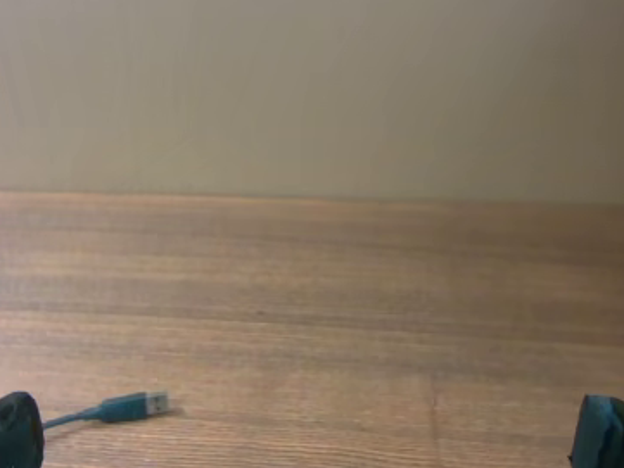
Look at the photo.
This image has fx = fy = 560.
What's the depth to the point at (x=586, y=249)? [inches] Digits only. 20.8
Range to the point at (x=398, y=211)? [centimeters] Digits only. 60.3
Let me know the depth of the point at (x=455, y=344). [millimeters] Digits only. 406
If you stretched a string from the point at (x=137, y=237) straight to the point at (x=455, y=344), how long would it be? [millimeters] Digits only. 318
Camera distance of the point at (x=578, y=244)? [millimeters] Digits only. 540
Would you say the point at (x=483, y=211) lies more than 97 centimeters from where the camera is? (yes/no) No.
